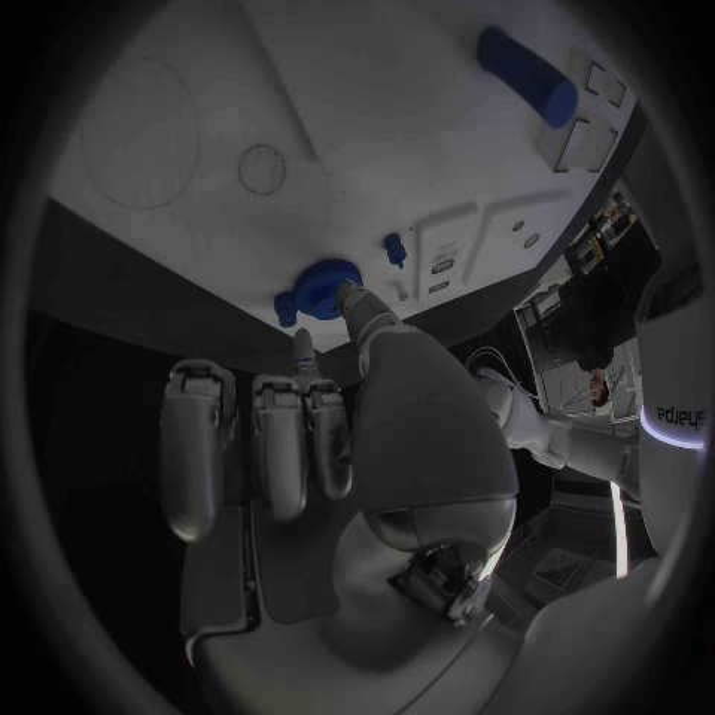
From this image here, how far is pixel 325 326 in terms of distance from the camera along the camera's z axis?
0.247m

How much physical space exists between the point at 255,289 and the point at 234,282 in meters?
0.019

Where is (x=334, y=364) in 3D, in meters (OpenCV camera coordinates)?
(-0.034, 0.015, 0.408)

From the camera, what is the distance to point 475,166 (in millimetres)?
91

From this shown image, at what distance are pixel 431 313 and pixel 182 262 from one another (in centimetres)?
31.7

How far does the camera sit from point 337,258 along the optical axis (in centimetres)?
14.8

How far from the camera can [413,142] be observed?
0.078m

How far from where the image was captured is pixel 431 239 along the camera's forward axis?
140mm

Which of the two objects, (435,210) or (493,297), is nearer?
(435,210)

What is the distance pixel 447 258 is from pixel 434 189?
0.232 ft

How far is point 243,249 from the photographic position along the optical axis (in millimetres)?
113

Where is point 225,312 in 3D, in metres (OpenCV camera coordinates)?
(-0.115, -0.032, 0.163)

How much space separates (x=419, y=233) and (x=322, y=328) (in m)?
0.149

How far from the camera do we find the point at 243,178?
7.4 centimetres

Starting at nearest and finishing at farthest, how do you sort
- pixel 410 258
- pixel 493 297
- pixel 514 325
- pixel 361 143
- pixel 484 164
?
pixel 361 143, pixel 484 164, pixel 410 258, pixel 493 297, pixel 514 325

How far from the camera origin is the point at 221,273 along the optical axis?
0.122m

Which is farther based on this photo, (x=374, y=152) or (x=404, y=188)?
(x=404, y=188)

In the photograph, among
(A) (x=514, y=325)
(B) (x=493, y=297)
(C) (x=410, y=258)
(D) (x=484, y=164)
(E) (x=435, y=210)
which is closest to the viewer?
(D) (x=484, y=164)

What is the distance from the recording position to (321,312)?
0.169 meters

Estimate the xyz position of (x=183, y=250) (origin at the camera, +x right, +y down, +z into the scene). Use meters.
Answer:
(-0.104, -0.052, 0.093)

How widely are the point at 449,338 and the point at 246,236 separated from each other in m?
0.503

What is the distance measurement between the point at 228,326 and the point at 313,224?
132 mm

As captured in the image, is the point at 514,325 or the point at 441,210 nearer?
the point at 441,210
